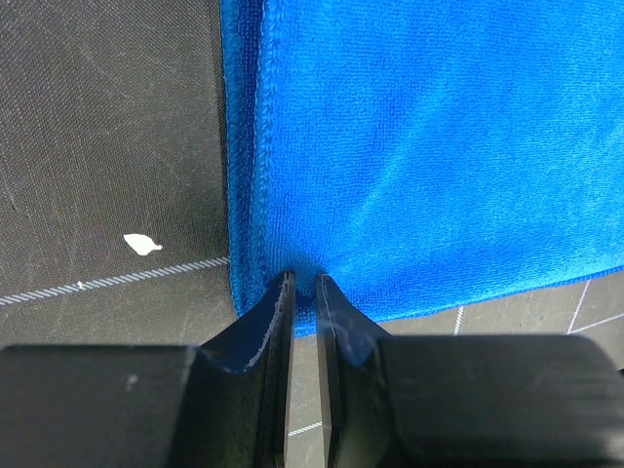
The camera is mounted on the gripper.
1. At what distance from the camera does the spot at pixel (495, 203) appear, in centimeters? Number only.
16.8
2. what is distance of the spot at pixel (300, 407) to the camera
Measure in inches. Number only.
7.5
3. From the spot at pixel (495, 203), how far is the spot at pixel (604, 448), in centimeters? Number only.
15.4
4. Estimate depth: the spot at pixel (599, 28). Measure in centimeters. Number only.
15.1
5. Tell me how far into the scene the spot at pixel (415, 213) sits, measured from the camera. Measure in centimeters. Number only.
15.4
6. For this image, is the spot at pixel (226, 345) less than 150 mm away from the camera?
Yes
